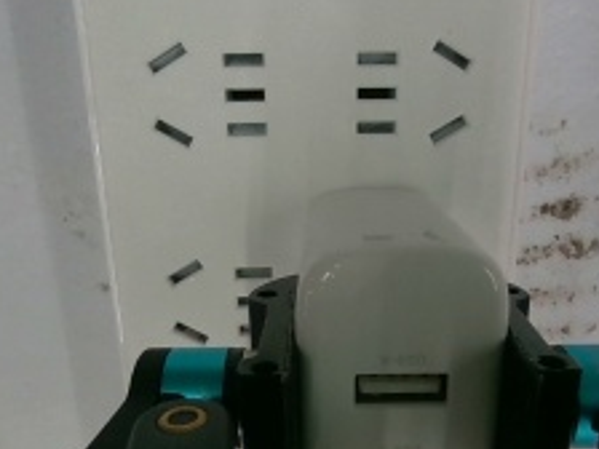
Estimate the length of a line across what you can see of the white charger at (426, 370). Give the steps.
True size ≈ 2.8 cm
Edge pixels: (303, 370), (498, 370)
Size in pixels = 498 − 303 = 195 px
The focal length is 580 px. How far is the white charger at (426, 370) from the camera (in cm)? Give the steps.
Depth = focal length × true size ÷ size in pixels = 580 × 2.8 ÷ 195 = 8.3 cm
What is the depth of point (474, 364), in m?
0.082
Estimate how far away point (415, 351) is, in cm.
8.0
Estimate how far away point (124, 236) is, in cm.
11.9
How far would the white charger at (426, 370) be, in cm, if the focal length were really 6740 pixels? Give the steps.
Depth = focal length × true size ÷ size in pixels = 6740 × 2.8 ÷ 195 = 96.8 cm
